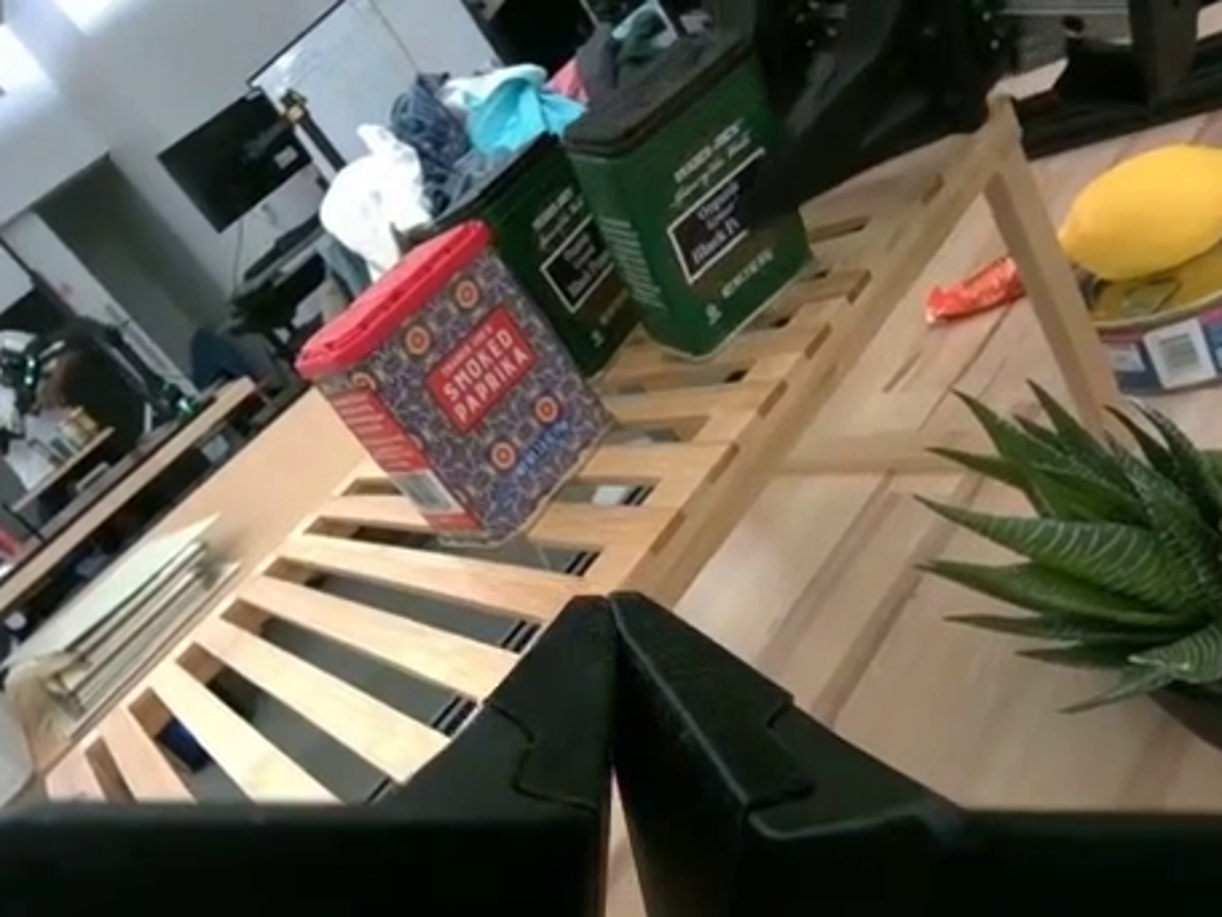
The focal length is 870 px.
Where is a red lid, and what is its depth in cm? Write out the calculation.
Pixel: (419, 277)
Endpoints: (304, 377), (482, 222)
Span in pixels = sqrt((482 - 304)**2 + (377 - 222)**2) = 236 px
Actual span ~ 7.4 cm
Depth = focal length * actual span / span in pixels = 870 * 7.4 / 236 = 27.3 cm
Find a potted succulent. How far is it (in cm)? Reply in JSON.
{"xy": [1180, 580], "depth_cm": 22.9}
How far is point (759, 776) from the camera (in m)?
0.061
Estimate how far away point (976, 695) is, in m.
0.335
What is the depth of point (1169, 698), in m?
0.239
